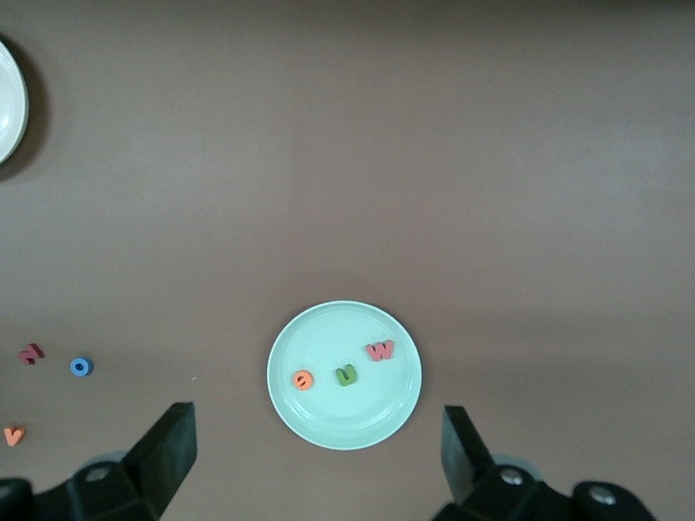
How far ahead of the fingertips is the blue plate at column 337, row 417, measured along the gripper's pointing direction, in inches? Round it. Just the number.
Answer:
15
